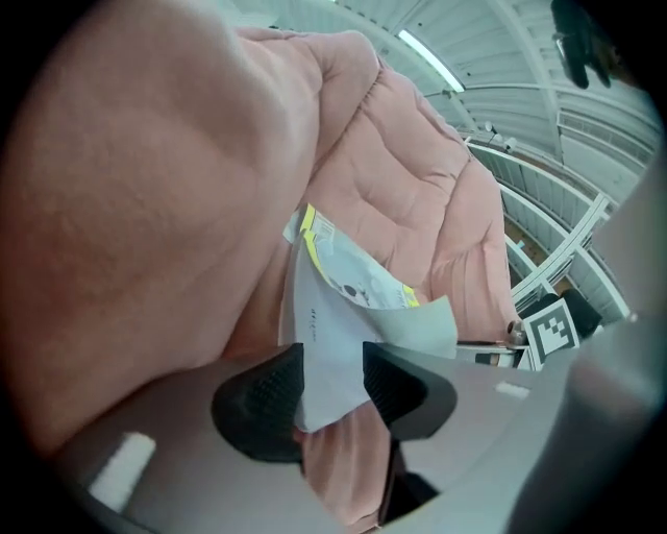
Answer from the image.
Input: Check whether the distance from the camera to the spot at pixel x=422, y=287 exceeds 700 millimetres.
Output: No
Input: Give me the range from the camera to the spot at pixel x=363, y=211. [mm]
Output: 307 millimetres
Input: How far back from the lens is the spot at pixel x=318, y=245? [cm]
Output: 19.2 centimetres
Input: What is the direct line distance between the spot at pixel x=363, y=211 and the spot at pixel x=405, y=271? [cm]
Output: 16.4 centimetres
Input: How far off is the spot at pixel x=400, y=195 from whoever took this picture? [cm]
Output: 32.8 centimetres
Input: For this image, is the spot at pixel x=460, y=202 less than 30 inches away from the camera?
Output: Yes
